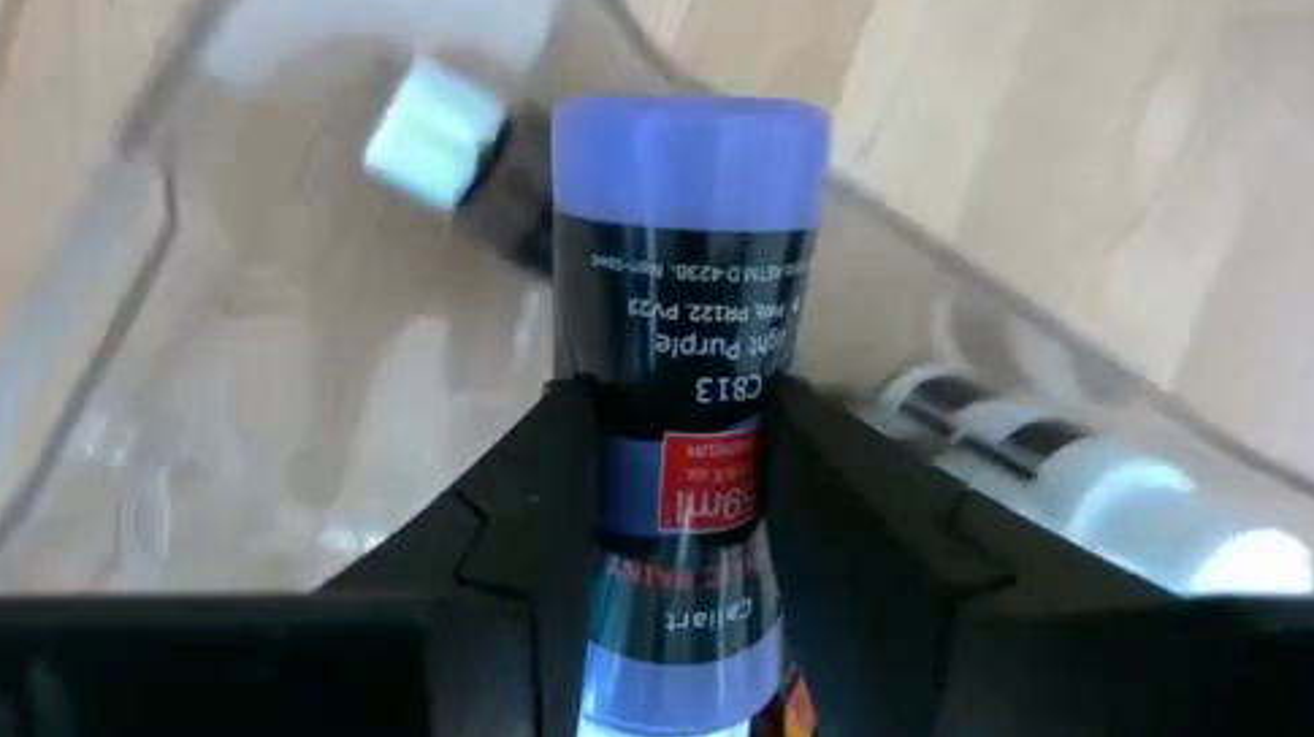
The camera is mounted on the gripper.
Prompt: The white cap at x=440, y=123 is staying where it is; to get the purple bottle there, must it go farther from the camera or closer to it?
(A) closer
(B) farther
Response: B

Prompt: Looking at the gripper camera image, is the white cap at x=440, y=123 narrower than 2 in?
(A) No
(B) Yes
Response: B

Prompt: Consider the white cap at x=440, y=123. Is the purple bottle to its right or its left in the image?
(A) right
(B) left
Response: A

